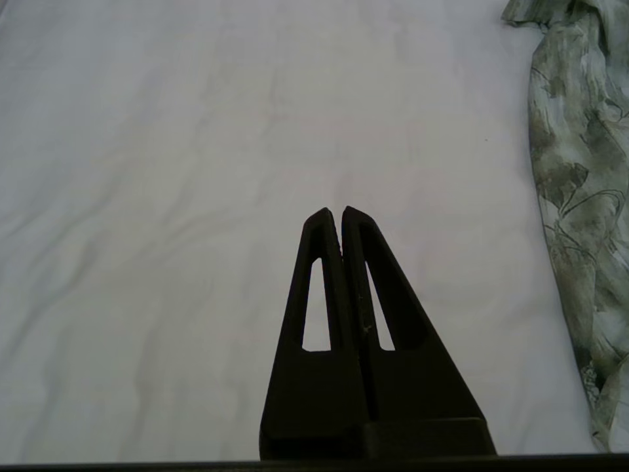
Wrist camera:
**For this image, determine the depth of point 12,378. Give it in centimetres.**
29.7

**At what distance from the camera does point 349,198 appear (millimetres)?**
371

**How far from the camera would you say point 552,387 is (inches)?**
11.4

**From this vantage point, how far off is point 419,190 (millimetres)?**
375

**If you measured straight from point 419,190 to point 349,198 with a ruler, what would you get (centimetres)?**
6.1

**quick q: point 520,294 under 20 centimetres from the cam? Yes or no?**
No.

